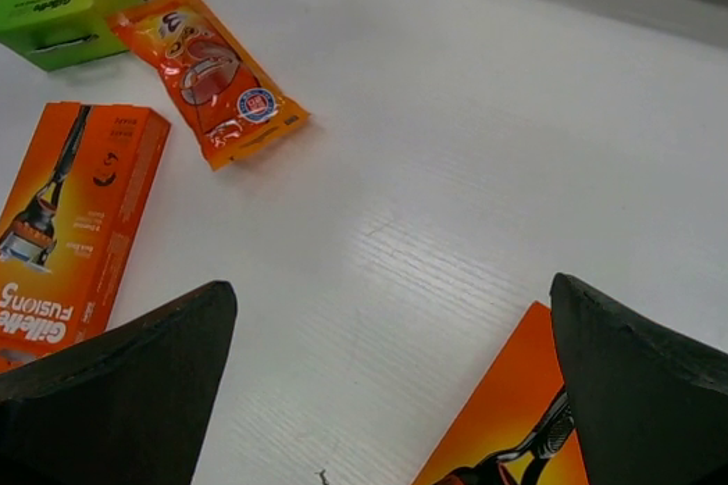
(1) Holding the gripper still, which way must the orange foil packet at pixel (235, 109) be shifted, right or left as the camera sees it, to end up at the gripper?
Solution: Right.
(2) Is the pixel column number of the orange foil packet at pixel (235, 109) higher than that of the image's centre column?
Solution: No.
